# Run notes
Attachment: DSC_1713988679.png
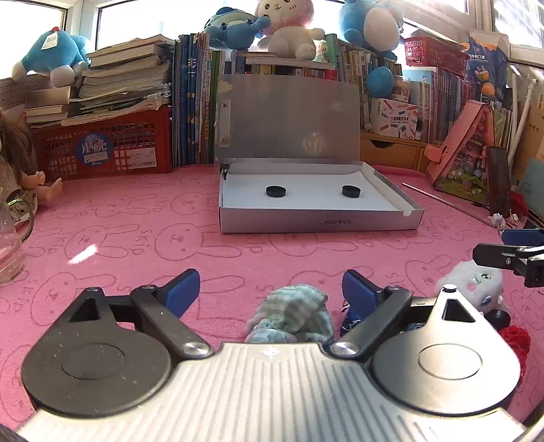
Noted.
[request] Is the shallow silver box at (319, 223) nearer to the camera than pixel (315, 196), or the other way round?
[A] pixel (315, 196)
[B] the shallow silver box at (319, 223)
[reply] B
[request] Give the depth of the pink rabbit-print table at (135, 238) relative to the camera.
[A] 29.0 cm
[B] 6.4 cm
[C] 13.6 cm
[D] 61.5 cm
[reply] A
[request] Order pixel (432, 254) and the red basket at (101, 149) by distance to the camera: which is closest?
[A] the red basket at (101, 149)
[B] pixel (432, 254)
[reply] B
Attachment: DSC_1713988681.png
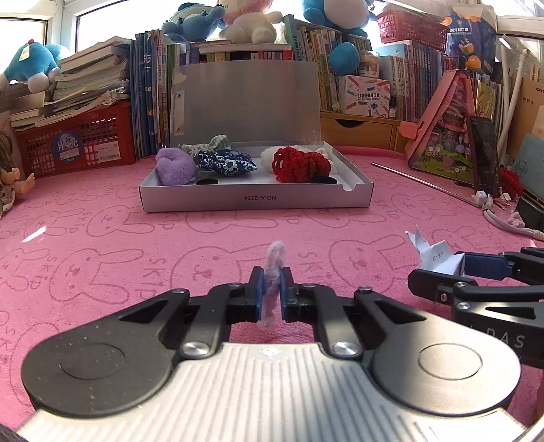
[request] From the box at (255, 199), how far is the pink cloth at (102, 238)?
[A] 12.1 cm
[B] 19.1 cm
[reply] B
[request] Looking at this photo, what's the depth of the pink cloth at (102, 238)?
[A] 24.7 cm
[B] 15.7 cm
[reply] A
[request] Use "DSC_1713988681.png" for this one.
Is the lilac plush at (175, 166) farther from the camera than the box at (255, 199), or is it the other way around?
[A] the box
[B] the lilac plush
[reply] B
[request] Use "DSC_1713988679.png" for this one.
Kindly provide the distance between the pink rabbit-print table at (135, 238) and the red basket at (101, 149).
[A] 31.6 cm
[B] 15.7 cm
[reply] A
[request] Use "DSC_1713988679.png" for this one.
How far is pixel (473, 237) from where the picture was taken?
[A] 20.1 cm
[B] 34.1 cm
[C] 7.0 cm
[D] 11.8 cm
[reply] B
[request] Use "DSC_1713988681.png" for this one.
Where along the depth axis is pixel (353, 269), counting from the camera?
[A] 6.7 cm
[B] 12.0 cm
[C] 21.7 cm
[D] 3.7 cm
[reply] C
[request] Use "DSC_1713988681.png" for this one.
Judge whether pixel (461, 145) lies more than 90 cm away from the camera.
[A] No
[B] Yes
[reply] A
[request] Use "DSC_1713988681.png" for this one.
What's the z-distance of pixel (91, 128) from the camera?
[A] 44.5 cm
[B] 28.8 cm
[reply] A
